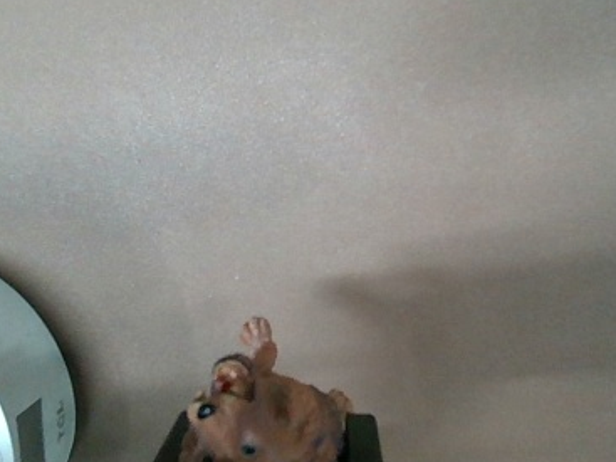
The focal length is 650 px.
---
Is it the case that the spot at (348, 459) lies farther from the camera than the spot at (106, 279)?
No.

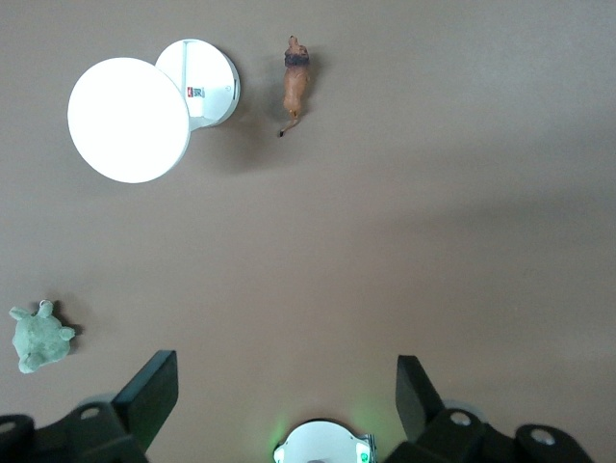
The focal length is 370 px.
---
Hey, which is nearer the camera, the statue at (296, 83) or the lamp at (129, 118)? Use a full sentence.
Looking at the statue at (296, 83) and the lamp at (129, 118), the camera sits closer to the lamp.

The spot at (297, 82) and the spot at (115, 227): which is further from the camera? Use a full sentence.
Of the two, the spot at (297, 82) and the spot at (115, 227), the farther is the spot at (115, 227).

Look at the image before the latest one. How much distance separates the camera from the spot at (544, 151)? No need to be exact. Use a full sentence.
From the lens, the spot at (544, 151) is about 191 millimetres away.

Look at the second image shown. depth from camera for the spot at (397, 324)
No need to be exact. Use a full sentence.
The picture puts the spot at (397, 324) at a depth of 652 millimetres.

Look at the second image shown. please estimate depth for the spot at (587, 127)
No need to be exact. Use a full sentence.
Seen from the camera, the spot at (587, 127) lies at a depth of 548 millimetres.

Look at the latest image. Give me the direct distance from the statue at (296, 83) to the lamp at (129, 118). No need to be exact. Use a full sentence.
distance from the statue at (296, 83) to the lamp at (129, 118) is roughly 227 millimetres

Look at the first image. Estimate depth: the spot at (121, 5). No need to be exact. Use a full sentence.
Looking through the camera, the spot at (121, 5) is about 210 millimetres away.

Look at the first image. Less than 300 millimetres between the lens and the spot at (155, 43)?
Yes.

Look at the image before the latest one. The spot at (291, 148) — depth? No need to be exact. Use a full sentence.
The scene depth at the spot at (291, 148) is 208 millimetres.

